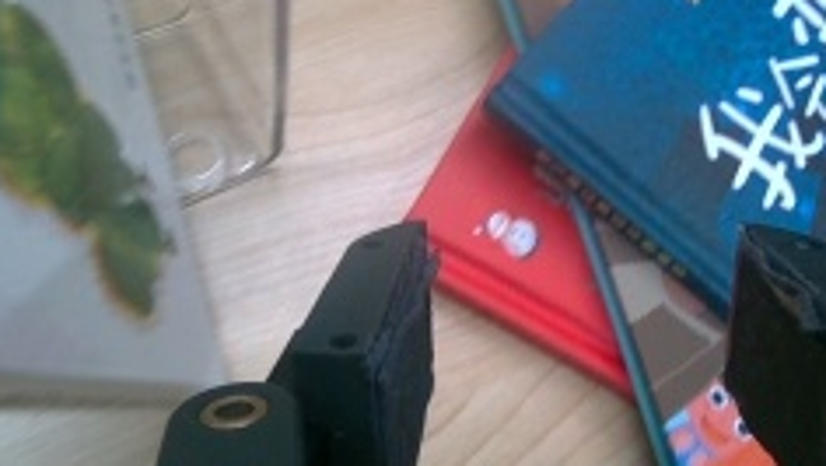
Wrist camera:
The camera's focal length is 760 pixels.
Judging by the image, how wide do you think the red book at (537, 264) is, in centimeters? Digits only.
3.4
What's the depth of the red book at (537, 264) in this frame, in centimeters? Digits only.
19.3
